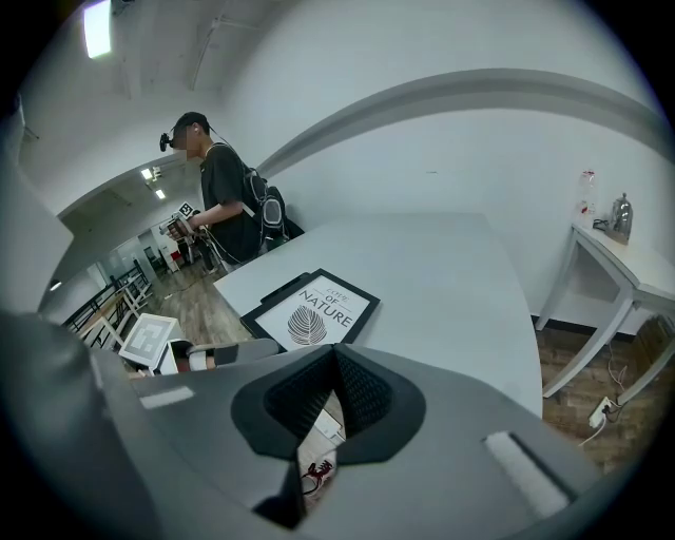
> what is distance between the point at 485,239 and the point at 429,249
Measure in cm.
~22.1 cm.
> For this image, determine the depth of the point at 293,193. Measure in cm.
~164.3 cm.
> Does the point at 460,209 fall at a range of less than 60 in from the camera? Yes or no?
Yes.
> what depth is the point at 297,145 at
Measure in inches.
~49.3 in.
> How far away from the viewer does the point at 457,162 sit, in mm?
~646 mm.
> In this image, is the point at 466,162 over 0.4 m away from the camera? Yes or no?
Yes.
